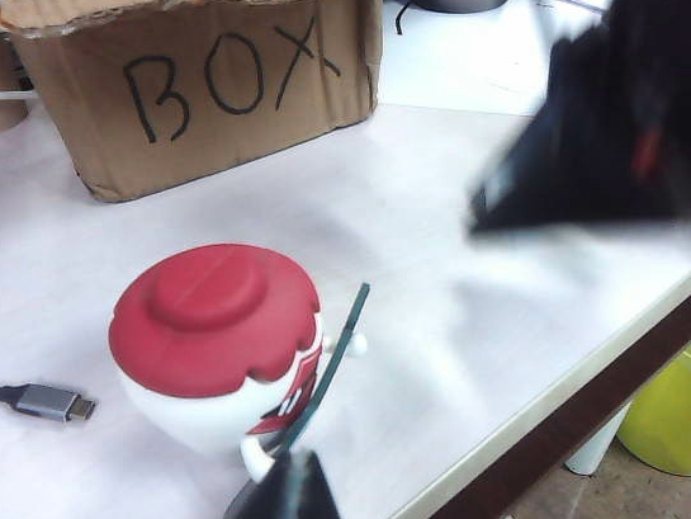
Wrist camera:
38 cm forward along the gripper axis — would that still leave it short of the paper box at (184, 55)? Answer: No
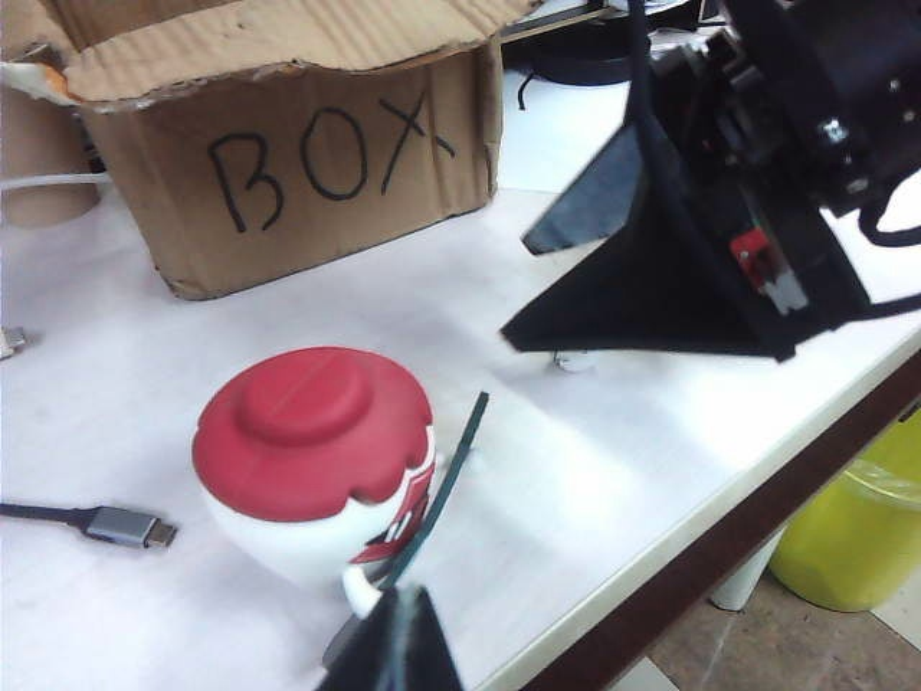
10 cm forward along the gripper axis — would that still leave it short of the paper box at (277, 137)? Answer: Yes
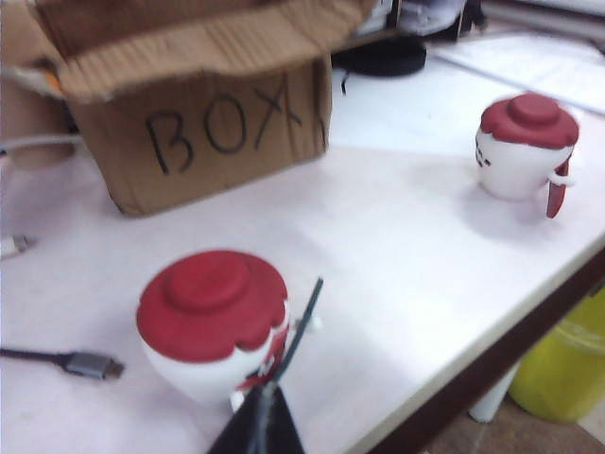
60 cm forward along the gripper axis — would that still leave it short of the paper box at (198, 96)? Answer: No
